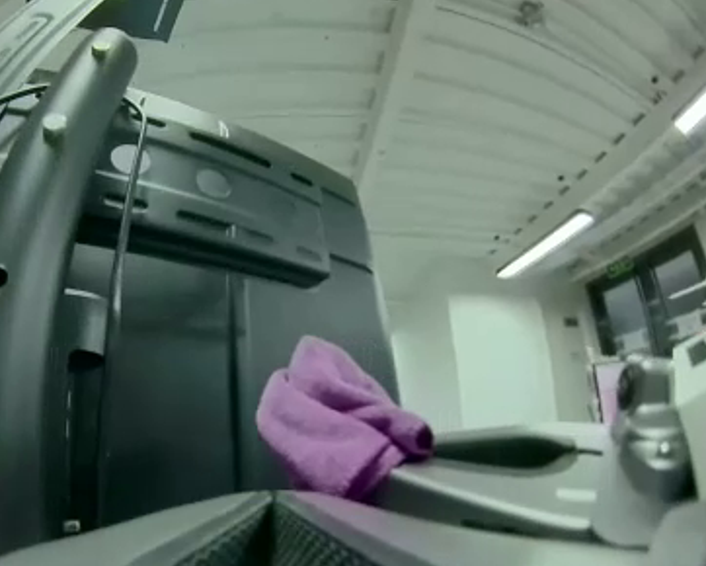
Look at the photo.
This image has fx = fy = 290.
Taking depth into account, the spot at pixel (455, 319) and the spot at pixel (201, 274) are 139.7 inches apart.
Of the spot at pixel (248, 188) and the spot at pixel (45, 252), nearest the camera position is the spot at pixel (45, 252).
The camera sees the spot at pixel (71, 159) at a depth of 4.0 inches.
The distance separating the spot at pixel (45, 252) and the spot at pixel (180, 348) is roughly 6.3 inches.
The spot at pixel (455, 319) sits 139.0 inches from the camera.
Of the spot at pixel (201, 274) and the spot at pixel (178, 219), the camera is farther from the spot at pixel (201, 274).
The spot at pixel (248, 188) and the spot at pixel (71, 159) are 5.9 inches apart.
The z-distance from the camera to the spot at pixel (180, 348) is 8.7 inches.
